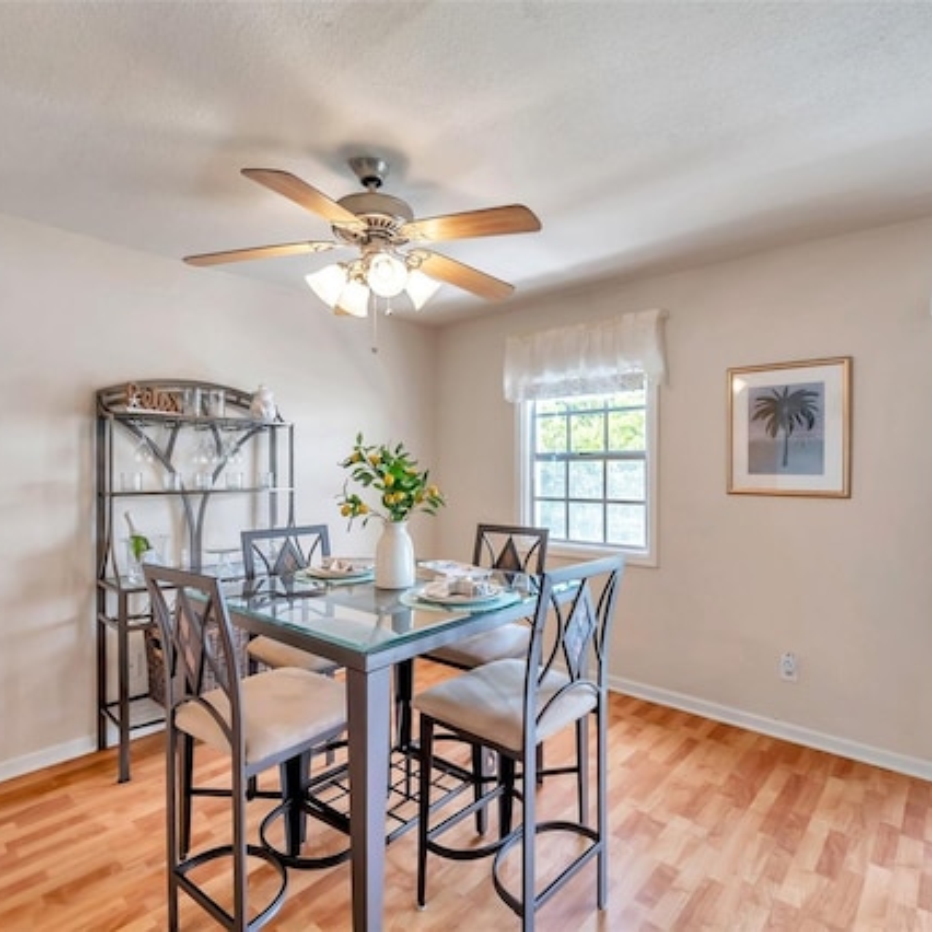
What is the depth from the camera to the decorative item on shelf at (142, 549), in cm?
284.2
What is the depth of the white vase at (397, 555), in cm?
217.4
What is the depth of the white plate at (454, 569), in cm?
250.2
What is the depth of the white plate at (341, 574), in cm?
233.6
